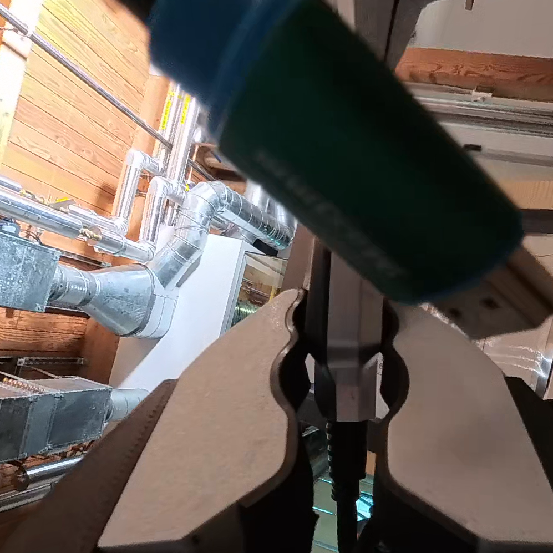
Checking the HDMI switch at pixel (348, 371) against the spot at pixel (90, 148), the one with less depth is the HDMI switch at pixel (348, 371).
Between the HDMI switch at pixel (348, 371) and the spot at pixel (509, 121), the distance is 5.1 meters.
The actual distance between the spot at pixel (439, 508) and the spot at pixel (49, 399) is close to 2.6 meters.
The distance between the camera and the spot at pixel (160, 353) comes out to 3.2 meters.
